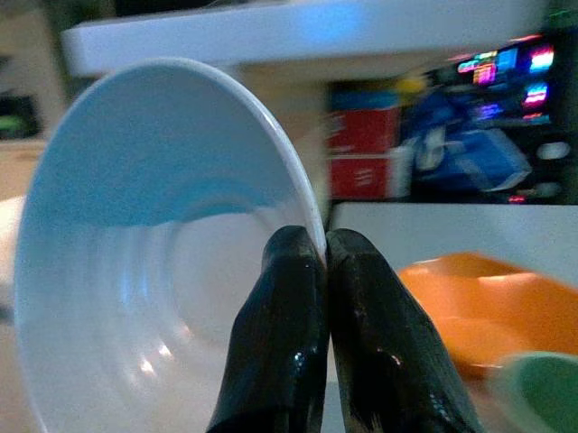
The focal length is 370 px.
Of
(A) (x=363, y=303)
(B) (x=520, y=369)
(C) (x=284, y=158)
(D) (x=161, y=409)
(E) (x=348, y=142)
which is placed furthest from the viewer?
(E) (x=348, y=142)

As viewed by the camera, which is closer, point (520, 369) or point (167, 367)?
point (167, 367)

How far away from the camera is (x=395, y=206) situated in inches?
31.88

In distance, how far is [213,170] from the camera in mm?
146

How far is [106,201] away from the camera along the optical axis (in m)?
0.165

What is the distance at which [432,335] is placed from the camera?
2.44 inches

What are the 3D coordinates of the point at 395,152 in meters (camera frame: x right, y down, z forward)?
(0.246, -0.138, 0.851)

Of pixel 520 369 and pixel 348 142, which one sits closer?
pixel 520 369

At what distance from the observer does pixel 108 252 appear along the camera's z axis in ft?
0.559

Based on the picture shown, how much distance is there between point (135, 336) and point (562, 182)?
1186 mm

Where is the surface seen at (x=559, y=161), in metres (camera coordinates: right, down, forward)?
(0.741, -0.140, 1.000)

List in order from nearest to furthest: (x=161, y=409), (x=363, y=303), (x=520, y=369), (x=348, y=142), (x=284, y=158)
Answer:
(x=363, y=303), (x=284, y=158), (x=161, y=409), (x=520, y=369), (x=348, y=142)

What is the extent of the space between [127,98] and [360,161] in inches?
30.07

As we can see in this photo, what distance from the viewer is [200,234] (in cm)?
15.9

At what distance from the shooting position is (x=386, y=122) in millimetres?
830

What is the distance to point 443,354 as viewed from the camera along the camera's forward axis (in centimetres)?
6.1

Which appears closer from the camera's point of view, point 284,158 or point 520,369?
point 284,158

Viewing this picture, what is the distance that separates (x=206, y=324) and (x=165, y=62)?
0.343ft

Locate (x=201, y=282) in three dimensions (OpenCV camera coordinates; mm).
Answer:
(-38, 31, 158)

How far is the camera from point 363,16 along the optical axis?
25.4cm

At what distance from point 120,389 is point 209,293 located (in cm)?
5.6

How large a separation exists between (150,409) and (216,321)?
1.75 inches

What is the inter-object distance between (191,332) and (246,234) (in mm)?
54
